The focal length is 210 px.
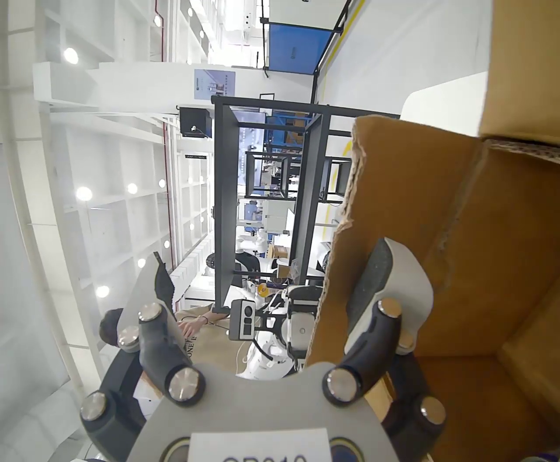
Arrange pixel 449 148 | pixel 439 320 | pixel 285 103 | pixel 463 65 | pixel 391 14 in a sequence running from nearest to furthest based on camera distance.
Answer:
pixel 449 148
pixel 439 320
pixel 285 103
pixel 463 65
pixel 391 14

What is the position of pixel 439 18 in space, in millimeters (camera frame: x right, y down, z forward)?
(922, -1198, 1020)

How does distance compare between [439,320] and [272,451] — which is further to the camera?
[439,320]

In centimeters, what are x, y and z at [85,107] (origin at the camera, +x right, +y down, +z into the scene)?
(-295.6, -192.4, 304.7)

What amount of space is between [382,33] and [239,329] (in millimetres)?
2431

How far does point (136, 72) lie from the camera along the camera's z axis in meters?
2.988

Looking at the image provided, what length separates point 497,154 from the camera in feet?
0.418

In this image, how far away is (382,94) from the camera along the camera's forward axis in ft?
5.261

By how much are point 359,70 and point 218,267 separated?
240.1 cm

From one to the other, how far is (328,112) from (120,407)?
73.9 centimetres

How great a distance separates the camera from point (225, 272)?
0.864 meters

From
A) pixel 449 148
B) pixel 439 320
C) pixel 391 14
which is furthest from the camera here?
pixel 391 14

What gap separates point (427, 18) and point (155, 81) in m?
3.514

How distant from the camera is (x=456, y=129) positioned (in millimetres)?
322

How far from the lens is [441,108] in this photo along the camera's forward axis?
0.353 metres

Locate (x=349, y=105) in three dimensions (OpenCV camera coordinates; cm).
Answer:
(80.9, -136.5, 222.5)

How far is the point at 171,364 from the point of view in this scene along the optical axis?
6.5 cm

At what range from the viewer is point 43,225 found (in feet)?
8.478

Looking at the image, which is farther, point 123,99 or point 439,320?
point 123,99

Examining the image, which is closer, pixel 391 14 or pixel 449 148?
pixel 449 148

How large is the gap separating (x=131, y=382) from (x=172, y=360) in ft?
0.076

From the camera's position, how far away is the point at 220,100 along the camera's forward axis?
2.054ft

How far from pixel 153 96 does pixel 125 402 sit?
13.603 ft
